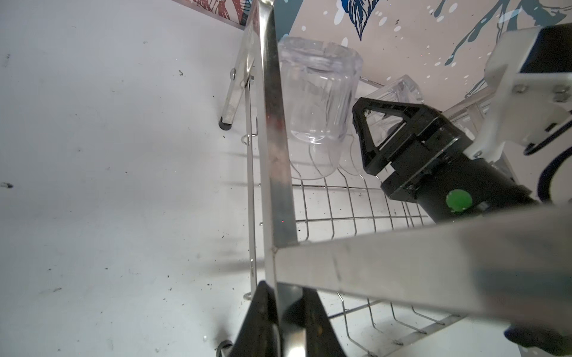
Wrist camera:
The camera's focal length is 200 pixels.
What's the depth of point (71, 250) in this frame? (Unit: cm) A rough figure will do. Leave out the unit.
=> 17
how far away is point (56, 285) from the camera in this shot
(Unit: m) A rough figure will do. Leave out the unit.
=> 0.16
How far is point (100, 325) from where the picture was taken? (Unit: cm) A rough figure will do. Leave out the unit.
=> 16
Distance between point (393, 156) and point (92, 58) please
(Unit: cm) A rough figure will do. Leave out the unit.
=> 32
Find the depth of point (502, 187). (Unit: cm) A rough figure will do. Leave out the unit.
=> 14
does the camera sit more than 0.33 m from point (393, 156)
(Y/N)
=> N.
